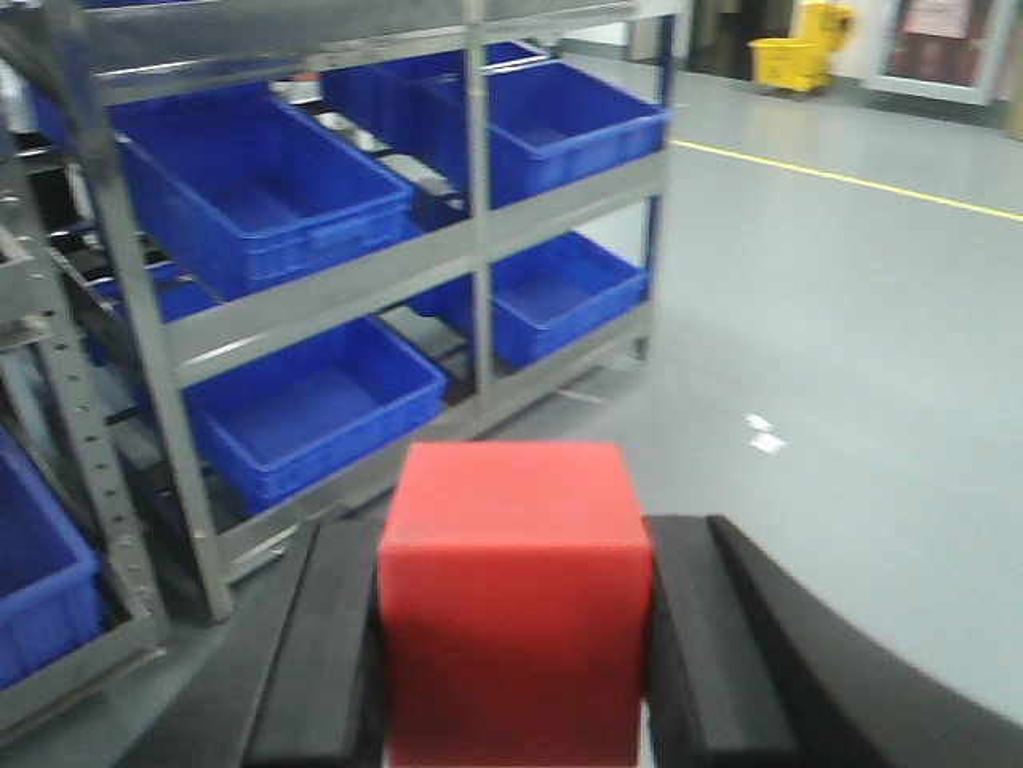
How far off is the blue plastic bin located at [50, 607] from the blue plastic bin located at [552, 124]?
Approximately 140.5 cm.

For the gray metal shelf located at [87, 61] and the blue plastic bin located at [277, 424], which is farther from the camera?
The blue plastic bin.

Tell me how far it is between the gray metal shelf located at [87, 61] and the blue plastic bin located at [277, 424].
Approximately 83.3 cm.

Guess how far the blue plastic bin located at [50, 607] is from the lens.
Approximately 108.9 cm.

